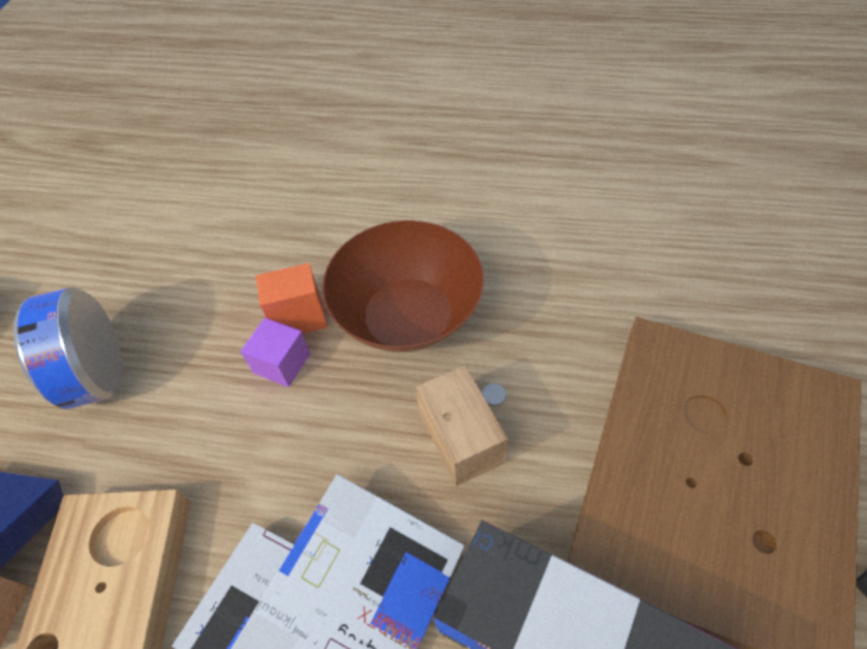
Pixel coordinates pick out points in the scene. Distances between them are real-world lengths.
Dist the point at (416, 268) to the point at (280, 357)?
13.6 cm
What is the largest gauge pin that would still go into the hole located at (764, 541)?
1.4 cm
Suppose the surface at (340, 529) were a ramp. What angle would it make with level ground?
14 degrees
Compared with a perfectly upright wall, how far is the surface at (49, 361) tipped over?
43 degrees
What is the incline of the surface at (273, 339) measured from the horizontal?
0 degrees
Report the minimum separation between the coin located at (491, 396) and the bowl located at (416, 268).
4.7 cm
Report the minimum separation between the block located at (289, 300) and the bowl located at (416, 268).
0.7 cm
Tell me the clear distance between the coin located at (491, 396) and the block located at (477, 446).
0.9 cm
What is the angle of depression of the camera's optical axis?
56 degrees
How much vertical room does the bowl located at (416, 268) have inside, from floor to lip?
4.4 cm
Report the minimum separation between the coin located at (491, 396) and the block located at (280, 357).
14.0 cm
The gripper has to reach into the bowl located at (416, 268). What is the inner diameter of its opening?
11.9 cm
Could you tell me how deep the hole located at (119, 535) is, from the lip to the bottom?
0.9 cm
